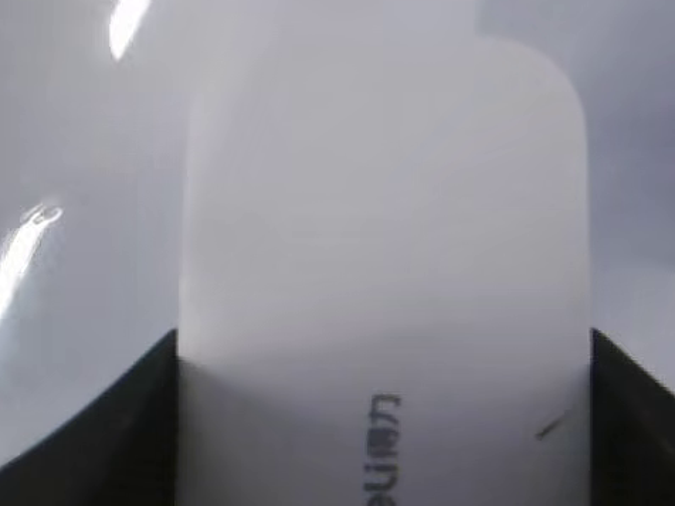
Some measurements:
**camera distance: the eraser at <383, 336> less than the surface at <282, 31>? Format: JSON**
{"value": true}

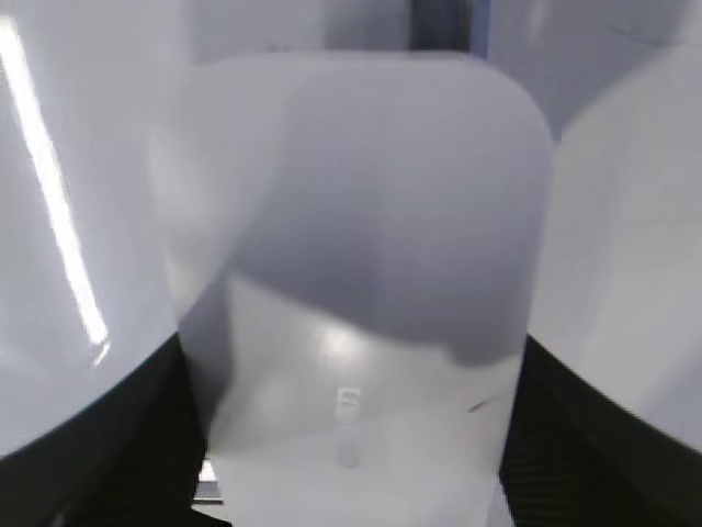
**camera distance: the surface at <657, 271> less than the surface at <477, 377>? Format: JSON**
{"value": false}

